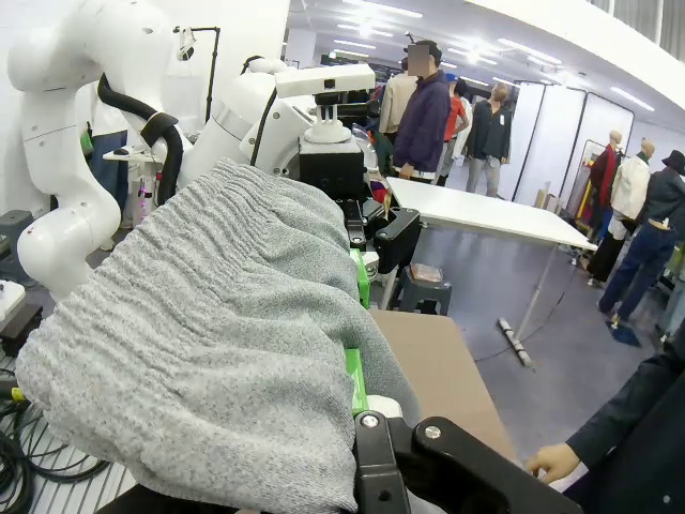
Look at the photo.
Looking at point (276,460) and point (478,65), what sits nearer the lens is point (276,460).
The depth of point (75,84) is 0.49 m.
Going straight from point (571,255) to point (276,460) covers 4.83 m.
Point (571,255) appears at a camera distance of 4.07 m.
The segment joining point (315,497) and point (478,65) has a length of 6.36 m.
The image puts point (315,497) at a depth of 0.07 m.
The range from the camera to point (599,87) is 4.05 m.
In camera coordinates, point (602,328) has a depth of 2.74 m.
